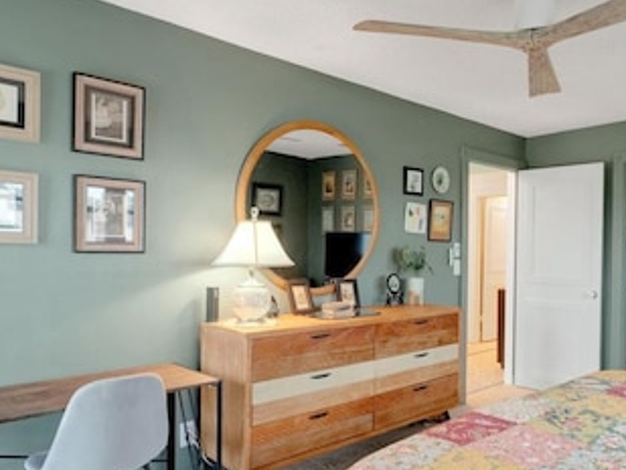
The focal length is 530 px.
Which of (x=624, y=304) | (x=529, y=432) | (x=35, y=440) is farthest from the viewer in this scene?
(x=624, y=304)

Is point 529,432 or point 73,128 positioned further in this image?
point 73,128

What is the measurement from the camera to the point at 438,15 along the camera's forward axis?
2.47 metres

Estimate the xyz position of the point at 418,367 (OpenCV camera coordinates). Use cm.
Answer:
(68, 84, 325)

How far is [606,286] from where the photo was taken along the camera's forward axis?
13.4 feet

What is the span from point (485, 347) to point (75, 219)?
5273 mm

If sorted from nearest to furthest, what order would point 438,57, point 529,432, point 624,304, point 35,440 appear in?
1. point 529,432
2. point 35,440
3. point 438,57
4. point 624,304

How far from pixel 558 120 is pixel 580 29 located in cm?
258

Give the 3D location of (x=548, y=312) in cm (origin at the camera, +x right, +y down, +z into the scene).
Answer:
(213, 70, 444)

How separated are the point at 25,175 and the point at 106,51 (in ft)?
2.25

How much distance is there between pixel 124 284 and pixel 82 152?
628 mm

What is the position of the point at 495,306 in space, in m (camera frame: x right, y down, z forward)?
(2.49, 0.98, 6.81)

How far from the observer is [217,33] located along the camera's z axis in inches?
118

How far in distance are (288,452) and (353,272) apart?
1.33 m

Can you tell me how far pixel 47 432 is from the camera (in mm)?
2594

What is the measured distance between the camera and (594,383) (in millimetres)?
2127

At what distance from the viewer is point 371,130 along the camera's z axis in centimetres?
374

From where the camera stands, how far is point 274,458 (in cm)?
261

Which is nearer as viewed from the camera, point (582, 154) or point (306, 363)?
point (306, 363)

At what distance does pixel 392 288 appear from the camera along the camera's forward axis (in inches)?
148

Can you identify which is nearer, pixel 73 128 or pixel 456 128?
pixel 73 128

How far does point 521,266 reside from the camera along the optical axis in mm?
4686

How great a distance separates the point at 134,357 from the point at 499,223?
5.41 meters
